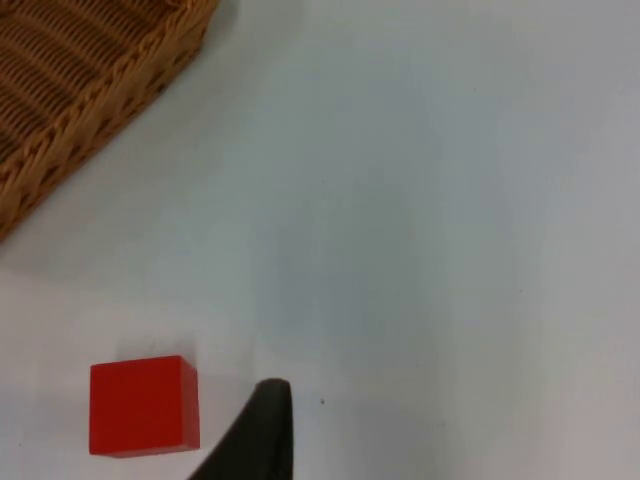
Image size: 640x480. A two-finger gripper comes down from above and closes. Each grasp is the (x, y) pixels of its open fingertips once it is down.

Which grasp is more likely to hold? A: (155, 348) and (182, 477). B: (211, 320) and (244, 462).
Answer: A

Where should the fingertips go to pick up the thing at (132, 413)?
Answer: [[87, 420], [213, 403]]

